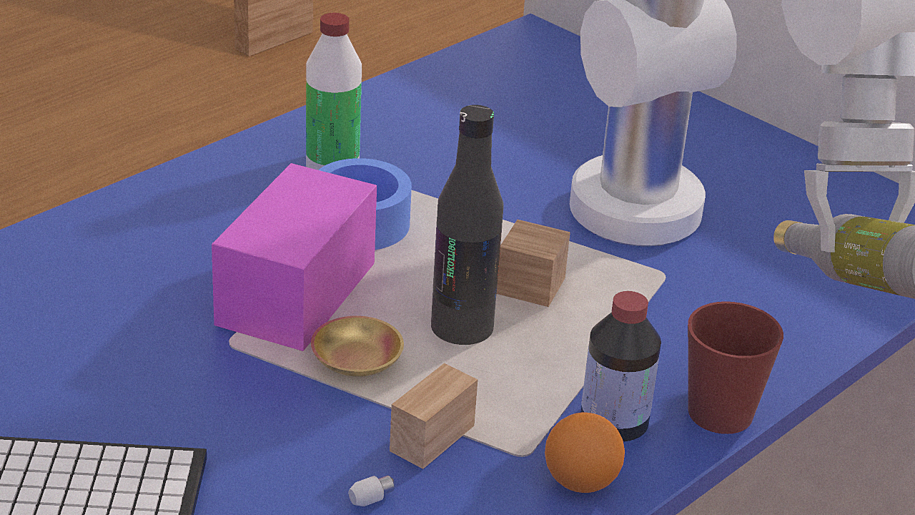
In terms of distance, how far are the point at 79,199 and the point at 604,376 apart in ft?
2.064

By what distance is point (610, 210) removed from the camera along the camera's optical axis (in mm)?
1722

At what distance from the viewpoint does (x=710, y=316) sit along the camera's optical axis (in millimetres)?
1492

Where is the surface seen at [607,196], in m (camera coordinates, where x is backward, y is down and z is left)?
(-1.745, -0.064, -0.157)

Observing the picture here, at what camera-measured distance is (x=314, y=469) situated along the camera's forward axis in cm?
141.7

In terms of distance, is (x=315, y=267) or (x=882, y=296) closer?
(x=315, y=267)

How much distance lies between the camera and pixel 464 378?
1.446m

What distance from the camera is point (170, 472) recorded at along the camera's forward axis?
4.523ft

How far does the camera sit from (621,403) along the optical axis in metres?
1.445

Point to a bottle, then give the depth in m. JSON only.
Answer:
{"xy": [858, 252], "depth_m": 1.410}

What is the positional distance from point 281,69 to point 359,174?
6.471 ft

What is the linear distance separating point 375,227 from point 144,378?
0.299 m

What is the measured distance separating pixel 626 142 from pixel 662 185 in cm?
6.3

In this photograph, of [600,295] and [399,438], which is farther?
[600,295]

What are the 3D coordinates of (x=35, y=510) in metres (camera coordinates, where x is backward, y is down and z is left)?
(-1.337, 0.202, 0.337)

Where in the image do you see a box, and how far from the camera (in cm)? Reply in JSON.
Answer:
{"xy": [294, 256], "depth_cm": 151.3}

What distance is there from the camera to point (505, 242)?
1620 millimetres

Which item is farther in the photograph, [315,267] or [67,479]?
[315,267]

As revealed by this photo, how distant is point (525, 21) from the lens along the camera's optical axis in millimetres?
2161
